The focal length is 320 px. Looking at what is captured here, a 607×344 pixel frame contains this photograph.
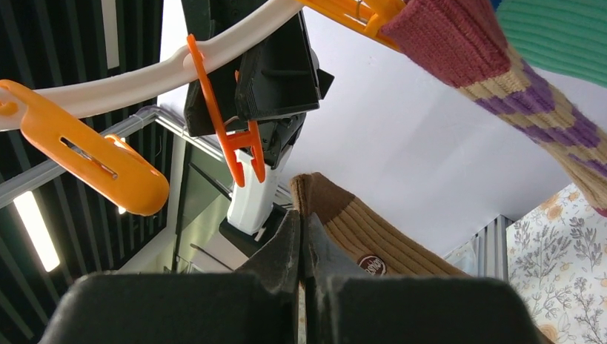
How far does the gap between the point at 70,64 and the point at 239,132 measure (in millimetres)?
2349

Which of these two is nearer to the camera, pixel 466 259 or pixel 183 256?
pixel 466 259

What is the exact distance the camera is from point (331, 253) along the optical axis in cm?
9.0

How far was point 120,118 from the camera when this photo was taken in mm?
2576

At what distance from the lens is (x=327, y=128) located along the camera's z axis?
2.478ft

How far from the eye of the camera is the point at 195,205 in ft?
14.048

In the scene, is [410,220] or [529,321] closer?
[529,321]

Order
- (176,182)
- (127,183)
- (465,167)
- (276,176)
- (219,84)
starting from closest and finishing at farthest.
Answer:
(127,183), (219,84), (276,176), (465,167), (176,182)

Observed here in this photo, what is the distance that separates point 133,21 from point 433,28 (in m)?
2.591

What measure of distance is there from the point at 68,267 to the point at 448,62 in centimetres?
401.7

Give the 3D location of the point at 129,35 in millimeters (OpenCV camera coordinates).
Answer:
(-1214, -952, 2231)

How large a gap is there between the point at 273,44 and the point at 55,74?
2298mm

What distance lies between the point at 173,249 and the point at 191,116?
4.865 m

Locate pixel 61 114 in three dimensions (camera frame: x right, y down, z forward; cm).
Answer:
(-8.6, -2.0, 11.4)

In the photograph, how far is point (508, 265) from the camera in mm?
566

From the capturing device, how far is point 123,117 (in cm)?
259.2

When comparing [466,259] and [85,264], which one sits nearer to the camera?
[466,259]

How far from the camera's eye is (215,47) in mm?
157

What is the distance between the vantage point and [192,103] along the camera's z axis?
0.157 metres

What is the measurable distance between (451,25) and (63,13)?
90.70 inches

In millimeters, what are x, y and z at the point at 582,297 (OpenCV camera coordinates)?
(355, 160, 399)

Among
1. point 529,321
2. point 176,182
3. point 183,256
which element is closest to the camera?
point 529,321

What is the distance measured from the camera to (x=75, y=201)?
2836 millimetres
